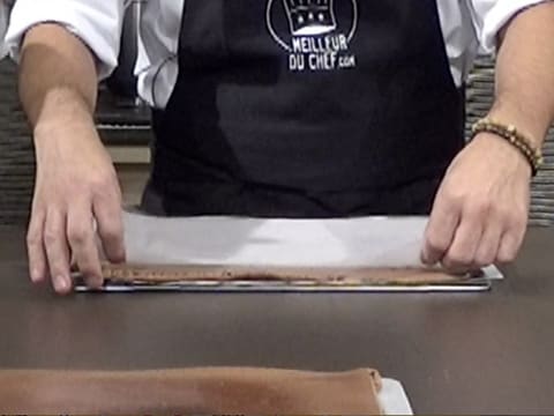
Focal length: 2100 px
Pixel (503,102) lies at roughly 2.02 meters from the camera.
Measured from the camera, the baking sheet at (279,250) is 1.96 meters away.
Given the beaded bracelet at (513,140) and pixel (232,26), the farther one from the lens is pixel (232,26).
From the viewpoint of this photo, pixel (232,49) is 2.24 meters away.
The estimated distance from the baking sheet at (279,250) to the beaded bracelet at (513,140) is 0.24 meters.
